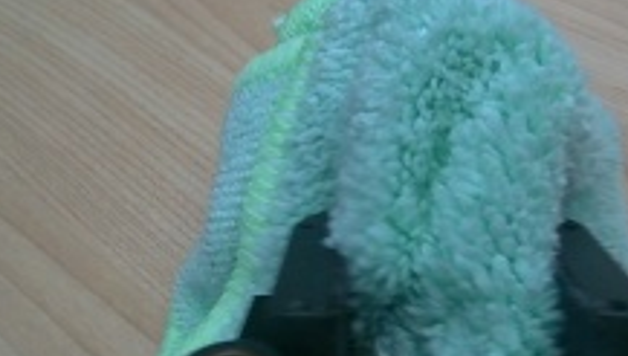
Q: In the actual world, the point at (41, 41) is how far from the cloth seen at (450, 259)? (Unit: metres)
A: Approx. 0.200m.
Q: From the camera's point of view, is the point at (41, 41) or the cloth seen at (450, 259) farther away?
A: The point at (41, 41).
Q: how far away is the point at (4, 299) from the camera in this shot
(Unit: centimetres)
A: Approx. 17.1cm.
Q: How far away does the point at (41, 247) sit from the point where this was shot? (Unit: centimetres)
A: Approx. 17.9cm.
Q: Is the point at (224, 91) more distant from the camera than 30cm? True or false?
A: False.
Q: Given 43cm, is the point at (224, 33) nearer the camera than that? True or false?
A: True.
